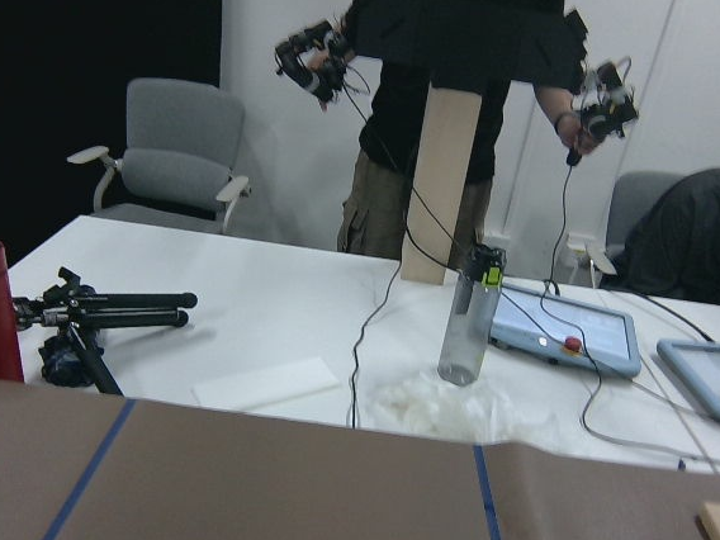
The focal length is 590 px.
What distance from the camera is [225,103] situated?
6.861 feet

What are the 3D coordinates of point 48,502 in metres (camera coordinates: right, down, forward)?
(-0.284, 0.212, 0.537)

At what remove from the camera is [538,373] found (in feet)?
3.328

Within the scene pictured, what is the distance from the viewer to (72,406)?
0.649 m

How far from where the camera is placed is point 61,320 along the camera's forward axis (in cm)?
84.1

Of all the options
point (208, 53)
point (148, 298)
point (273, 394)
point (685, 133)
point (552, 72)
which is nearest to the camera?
point (273, 394)

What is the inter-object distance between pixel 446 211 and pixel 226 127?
1193 mm

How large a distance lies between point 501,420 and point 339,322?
14.75 inches

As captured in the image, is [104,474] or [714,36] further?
[714,36]

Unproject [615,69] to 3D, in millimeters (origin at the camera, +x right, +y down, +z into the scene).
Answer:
(475, -373, 1094)

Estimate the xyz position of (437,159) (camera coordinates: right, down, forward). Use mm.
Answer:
(153, -217, 1157)

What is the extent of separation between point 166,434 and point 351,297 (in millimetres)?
583

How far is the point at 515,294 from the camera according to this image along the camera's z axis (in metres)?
1.213

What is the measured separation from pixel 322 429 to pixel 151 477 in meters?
0.186

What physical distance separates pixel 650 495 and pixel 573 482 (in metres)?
0.087

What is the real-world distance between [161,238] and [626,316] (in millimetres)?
984

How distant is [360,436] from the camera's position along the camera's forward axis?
2.176 feet

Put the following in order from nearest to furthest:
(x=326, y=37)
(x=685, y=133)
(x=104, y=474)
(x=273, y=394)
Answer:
(x=104, y=474) < (x=273, y=394) < (x=326, y=37) < (x=685, y=133)

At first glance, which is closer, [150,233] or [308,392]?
[308,392]

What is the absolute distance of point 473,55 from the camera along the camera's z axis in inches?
42.02

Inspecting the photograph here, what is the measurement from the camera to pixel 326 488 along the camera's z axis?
592 millimetres

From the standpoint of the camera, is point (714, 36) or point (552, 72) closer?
point (552, 72)

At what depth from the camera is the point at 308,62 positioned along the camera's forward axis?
1.308m
